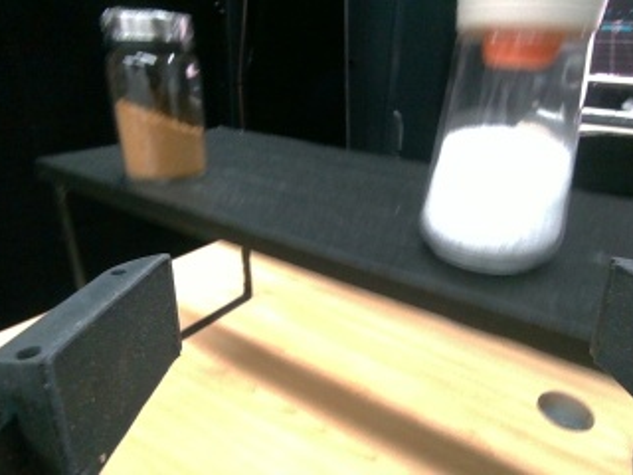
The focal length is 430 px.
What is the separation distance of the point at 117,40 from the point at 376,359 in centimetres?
36.8

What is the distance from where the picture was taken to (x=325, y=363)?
0.458 metres

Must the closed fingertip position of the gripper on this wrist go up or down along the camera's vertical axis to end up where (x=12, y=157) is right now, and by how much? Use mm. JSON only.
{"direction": "up", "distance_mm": 189}

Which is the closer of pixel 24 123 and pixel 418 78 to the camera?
pixel 24 123

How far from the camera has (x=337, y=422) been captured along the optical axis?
382 mm

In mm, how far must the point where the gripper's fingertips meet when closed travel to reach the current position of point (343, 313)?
448

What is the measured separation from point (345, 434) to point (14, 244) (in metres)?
1.023

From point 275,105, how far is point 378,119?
44.3 centimetres

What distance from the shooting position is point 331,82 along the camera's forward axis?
1683 millimetres

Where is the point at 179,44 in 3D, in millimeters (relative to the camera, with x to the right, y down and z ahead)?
(-91, -129, 293)

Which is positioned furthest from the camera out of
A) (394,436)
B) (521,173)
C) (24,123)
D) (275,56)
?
(275,56)

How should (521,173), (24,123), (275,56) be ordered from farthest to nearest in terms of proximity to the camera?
1. (275,56)
2. (24,123)
3. (521,173)

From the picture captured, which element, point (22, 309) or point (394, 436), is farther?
point (22, 309)

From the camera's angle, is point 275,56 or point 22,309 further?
point 275,56

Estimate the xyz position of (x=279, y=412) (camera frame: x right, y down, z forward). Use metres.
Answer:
(-0.033, 0.160, 0.395)

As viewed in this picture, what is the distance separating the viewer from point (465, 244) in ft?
0.657

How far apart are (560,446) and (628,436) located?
70mm

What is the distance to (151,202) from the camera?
0.280 m

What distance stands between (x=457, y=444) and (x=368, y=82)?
155.4 centimetres

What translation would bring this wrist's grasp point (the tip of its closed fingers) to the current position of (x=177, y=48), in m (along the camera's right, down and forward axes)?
(-0.109, -0.133, 0.181)

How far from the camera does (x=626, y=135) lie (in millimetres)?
1035

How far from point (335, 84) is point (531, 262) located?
63.90 inches

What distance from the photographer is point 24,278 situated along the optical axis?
109.7 centimetres

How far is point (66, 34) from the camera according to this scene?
1.054 m

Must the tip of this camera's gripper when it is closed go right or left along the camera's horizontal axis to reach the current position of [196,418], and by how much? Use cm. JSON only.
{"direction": "left", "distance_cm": 12.2}

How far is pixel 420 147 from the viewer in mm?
2086

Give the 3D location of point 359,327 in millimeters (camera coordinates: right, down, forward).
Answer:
(52, 109, 520)
